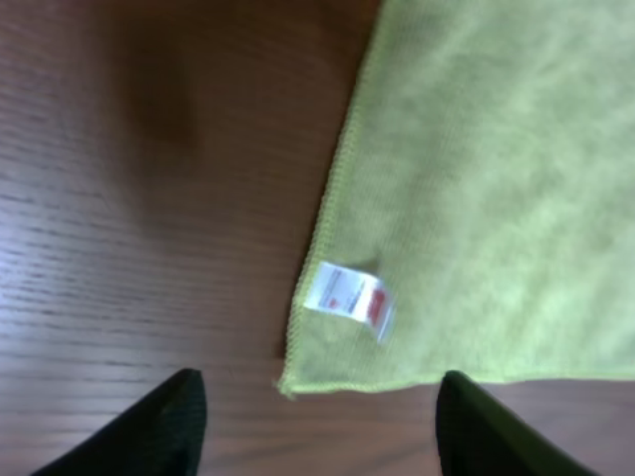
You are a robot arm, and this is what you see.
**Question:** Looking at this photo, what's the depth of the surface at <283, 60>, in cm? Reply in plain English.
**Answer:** In this image, the depth of the surface at <283, 60> is roughly 14.0 centimeters.

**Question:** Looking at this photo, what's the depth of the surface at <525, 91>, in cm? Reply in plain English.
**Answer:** In this image, the depth of the surface at <525, 91> is roughly 18.4 centimeters.

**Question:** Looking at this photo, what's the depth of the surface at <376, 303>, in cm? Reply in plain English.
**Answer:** In this image, the depth of the surface at <376, 303> is roughly 19.1 centimeters.

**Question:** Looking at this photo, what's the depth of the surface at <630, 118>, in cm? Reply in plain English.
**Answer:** In this image, the depth of the surface at <630, 118> is roughly 21.6 centimeters.

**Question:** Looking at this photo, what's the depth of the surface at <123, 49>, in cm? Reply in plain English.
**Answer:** In this image, the depth of the surface at <123, 49> is roughly 12.2 centimeters.

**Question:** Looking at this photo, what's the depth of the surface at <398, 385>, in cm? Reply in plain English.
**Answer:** In this image, the depth of the surface at <398, 385> is roughly 21.7 centimeters.

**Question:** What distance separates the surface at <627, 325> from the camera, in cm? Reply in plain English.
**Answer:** The surface at <627, 325> lies at roughly 28.6 centimeters from the camera.

